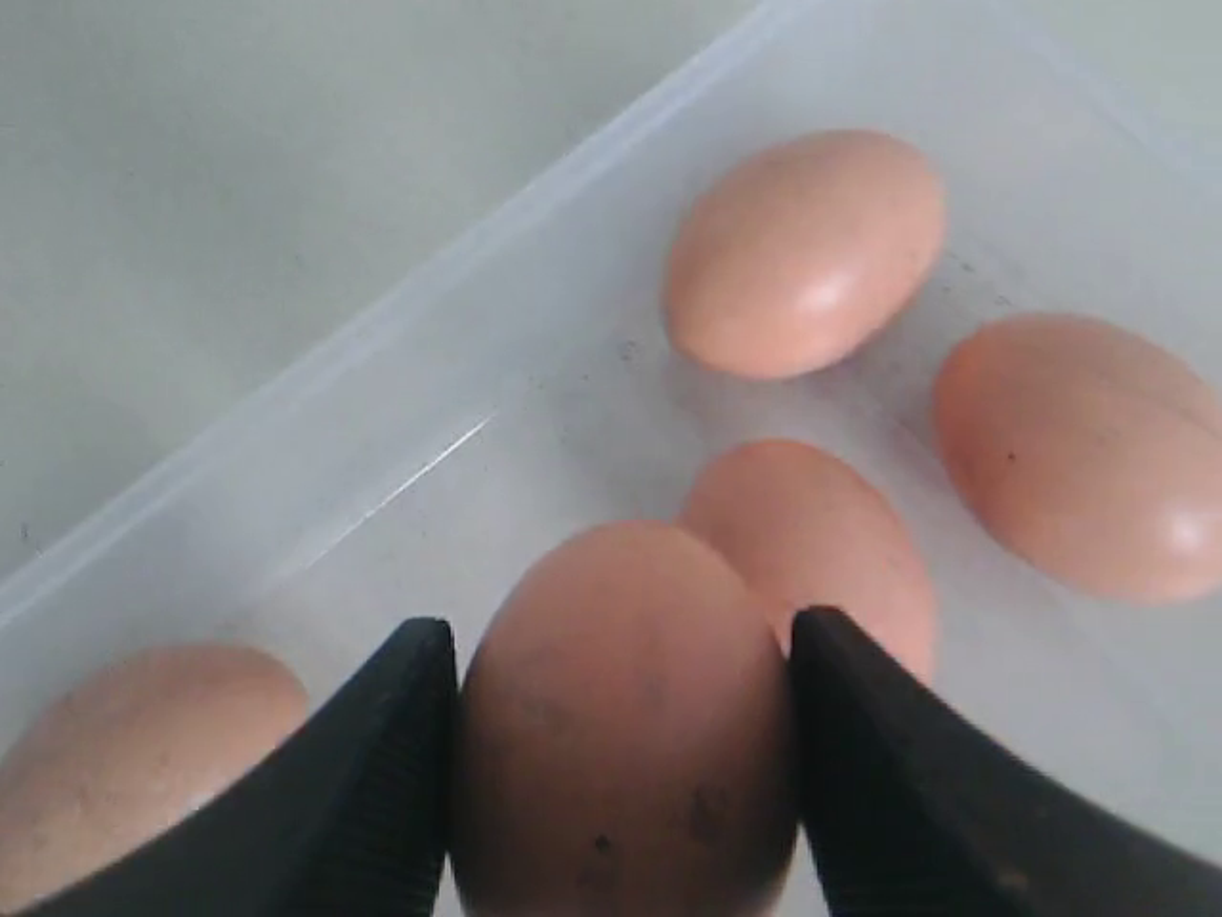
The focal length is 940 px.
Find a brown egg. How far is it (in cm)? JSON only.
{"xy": [625, 782], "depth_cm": 9.8}
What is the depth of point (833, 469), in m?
0.162
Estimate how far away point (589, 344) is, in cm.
21.1
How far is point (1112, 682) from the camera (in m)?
0.187
